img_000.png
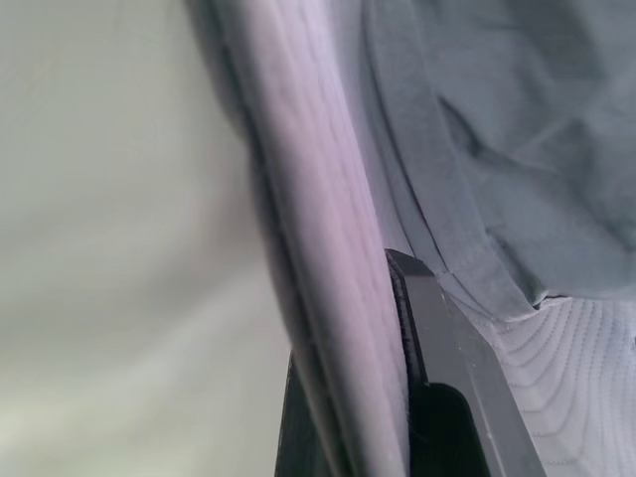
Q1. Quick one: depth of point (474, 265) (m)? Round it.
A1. I'd say 0.12 m.

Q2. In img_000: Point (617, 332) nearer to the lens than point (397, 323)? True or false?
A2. false

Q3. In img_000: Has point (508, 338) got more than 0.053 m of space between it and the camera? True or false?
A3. true

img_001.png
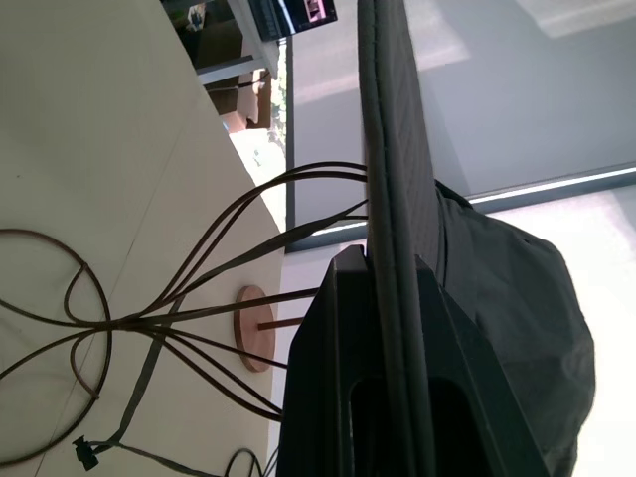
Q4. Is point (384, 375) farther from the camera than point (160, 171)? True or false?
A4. false

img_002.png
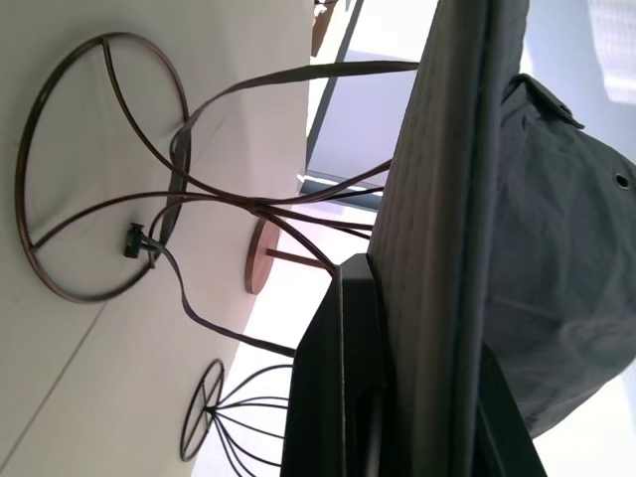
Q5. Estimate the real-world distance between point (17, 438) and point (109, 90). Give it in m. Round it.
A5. ~0.19 m

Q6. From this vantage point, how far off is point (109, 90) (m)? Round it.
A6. Close to 0.20 m.

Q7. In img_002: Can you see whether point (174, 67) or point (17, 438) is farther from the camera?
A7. That's point (174, 67).

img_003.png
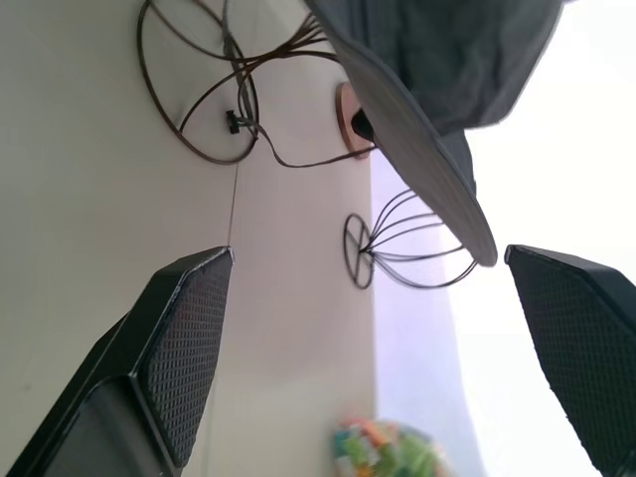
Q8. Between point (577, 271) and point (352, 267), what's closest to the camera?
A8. Looks like point (577, 271).

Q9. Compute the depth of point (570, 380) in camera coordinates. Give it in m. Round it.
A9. 0.08 m or so.

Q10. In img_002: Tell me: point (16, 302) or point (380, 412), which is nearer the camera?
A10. Point (380, 412) is nearer the lens.

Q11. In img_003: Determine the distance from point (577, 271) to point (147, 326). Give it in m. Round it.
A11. The distance is about 0.08 m.

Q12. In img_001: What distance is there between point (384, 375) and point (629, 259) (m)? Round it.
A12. The distance is about 1.03 m.

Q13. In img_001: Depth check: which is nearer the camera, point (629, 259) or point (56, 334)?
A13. point (56, 334)

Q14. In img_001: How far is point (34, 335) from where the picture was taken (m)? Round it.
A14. Around 0.27 m.

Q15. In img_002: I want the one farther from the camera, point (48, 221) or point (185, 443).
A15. Point (185, 443) is deeper.

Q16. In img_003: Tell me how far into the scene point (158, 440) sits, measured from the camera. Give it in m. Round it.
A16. Maybe 0.06 m.

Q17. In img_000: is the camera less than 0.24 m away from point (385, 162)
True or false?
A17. true

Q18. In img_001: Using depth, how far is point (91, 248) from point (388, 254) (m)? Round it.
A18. The distance is about 0.34 m.

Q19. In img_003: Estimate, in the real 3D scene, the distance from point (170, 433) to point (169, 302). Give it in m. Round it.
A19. ~0.02 m

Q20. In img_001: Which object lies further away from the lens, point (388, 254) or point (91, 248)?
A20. Point (91, 248) is further.

